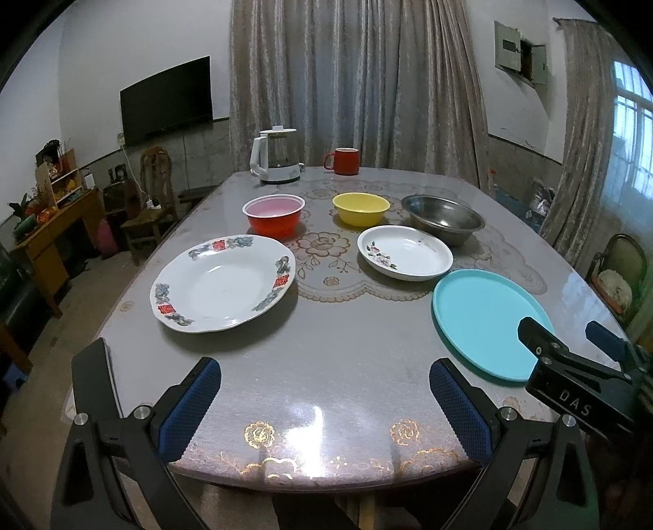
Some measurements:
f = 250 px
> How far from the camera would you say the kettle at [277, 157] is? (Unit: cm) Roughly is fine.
It's about 70 centimetres away.
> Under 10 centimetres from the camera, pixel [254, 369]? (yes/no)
no
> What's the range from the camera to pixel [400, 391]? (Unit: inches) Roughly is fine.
Approximately 9 inches.
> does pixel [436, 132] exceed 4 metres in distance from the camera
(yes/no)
no
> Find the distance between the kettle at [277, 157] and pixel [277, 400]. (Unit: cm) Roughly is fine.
Around 71 centimetres.
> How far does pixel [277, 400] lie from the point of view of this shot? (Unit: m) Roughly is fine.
0.21 metres.
